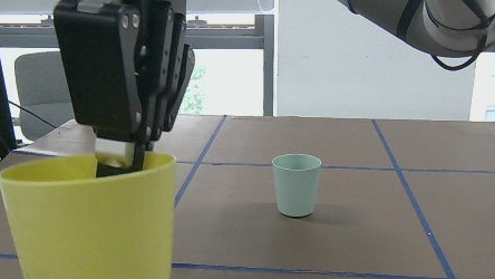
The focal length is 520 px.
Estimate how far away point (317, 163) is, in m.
0.819
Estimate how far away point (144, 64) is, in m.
0.248
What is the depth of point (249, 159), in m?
1.074
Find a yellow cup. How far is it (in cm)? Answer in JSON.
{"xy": [97, 250], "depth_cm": 24.6}
